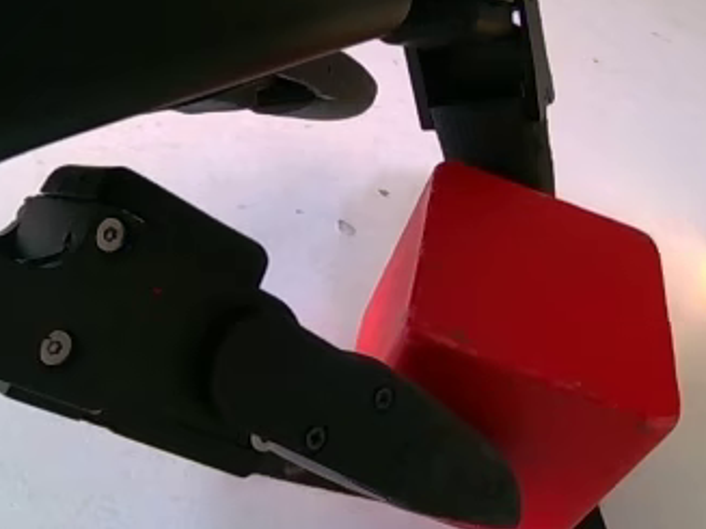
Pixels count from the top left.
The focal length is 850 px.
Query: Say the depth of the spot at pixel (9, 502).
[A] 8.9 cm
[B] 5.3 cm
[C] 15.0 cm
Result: A
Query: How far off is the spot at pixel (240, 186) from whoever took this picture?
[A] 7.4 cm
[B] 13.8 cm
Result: B
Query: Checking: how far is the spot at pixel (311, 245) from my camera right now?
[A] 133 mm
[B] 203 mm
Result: A
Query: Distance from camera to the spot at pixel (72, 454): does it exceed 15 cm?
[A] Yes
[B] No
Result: B
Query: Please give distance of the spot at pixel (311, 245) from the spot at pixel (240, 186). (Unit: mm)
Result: 16 mm
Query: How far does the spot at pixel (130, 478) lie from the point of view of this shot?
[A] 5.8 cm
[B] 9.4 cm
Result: B
